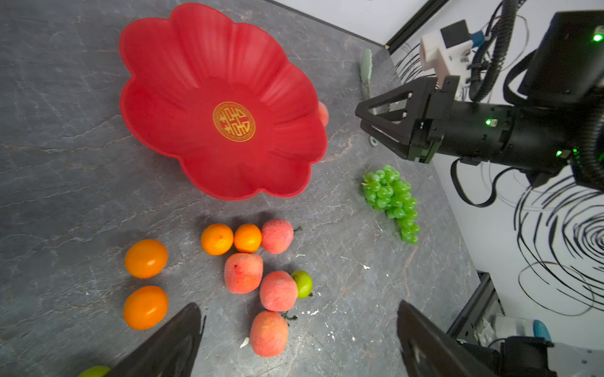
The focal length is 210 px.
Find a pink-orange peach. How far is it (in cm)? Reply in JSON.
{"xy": [244, 266], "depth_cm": 22.2}
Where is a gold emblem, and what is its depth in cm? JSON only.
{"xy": [233, 119], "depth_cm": 30.2}
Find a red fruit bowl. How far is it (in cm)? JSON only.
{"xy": [219, 102], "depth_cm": 29.7}
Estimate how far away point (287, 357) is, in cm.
25.5
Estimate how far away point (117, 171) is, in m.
0.22
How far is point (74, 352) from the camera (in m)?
0.17
